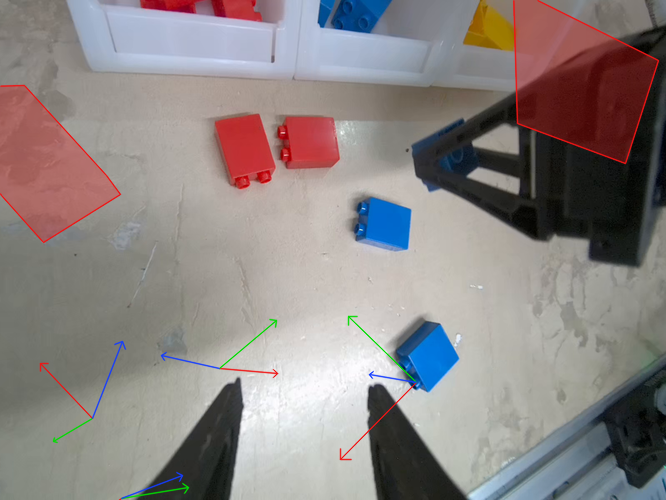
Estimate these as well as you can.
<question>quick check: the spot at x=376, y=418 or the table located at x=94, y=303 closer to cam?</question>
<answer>The spot at x=376, y=418</answer>
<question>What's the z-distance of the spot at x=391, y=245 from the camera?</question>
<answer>22.1cm</answer>
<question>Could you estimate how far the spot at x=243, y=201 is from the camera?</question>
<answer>19.4cm</answer>
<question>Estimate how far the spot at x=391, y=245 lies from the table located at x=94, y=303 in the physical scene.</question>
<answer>20.0cm</answer>
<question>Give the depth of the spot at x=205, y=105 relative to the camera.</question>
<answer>19.0cm</answer>
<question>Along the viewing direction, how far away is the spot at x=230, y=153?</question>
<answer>17.9cm</answer>
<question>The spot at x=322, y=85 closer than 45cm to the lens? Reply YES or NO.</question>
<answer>YES</answer>
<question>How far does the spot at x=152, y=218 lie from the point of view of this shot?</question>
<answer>17.0cm</answer>
